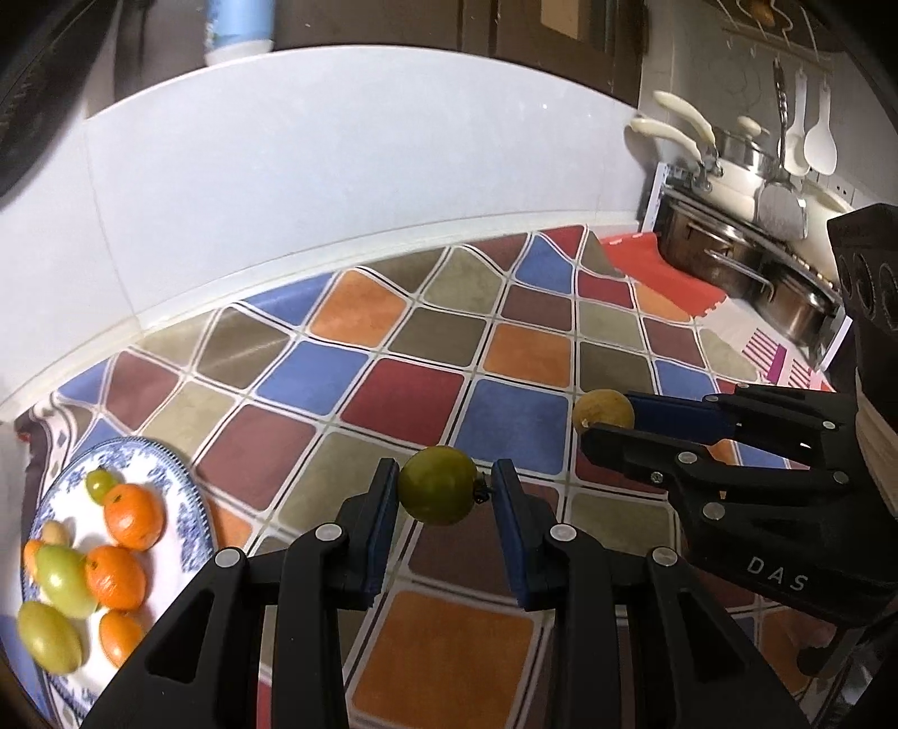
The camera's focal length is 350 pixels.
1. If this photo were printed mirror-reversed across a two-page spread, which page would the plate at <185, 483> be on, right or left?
right
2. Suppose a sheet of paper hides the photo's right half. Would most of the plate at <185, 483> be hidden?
no
